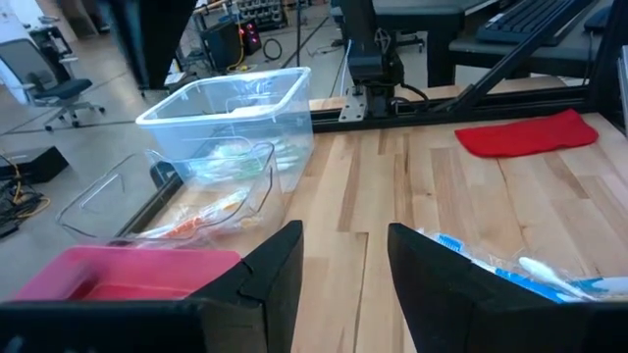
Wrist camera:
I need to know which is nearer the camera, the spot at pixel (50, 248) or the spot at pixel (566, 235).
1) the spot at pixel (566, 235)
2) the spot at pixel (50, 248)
1) the spot at pixel (566, 235)

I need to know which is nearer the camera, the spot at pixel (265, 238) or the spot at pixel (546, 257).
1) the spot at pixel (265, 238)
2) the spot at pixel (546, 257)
2) the spot at pixel (546, 257)

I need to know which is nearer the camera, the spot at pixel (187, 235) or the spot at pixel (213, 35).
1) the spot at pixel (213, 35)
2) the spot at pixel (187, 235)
2) the spot at pixel (187, 235)

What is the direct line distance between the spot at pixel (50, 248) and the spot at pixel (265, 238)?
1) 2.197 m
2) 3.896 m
1) 2.197 m

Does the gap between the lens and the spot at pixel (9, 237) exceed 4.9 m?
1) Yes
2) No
2) No

